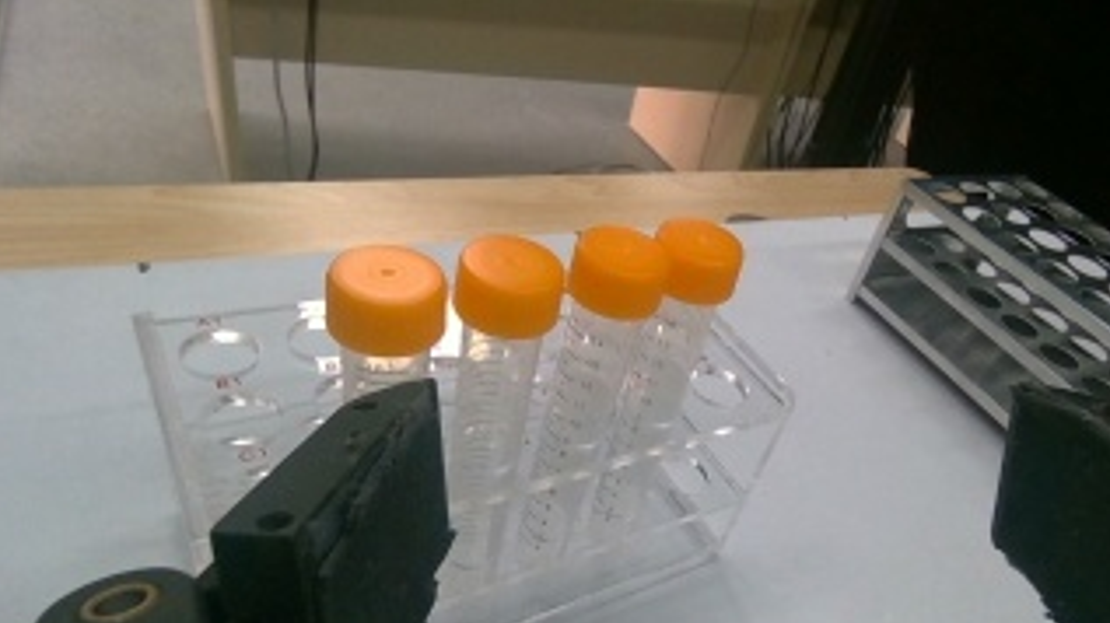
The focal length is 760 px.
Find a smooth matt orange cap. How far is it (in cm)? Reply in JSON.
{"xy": [621, 264], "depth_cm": 15.7}
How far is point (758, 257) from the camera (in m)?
0.433
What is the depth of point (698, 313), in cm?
17.6
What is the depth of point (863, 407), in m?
0.351
